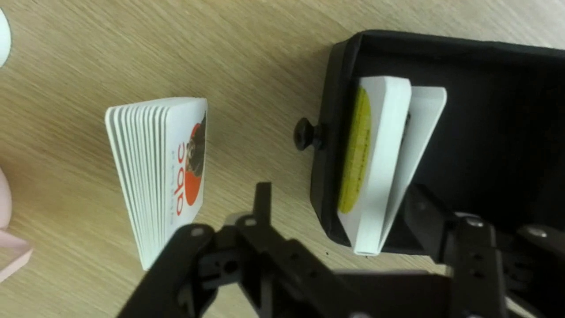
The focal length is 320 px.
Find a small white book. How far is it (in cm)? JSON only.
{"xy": [389, 133], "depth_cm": 16.1}
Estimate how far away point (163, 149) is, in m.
0.165
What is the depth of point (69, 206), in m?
0.277
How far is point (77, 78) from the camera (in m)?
0.250
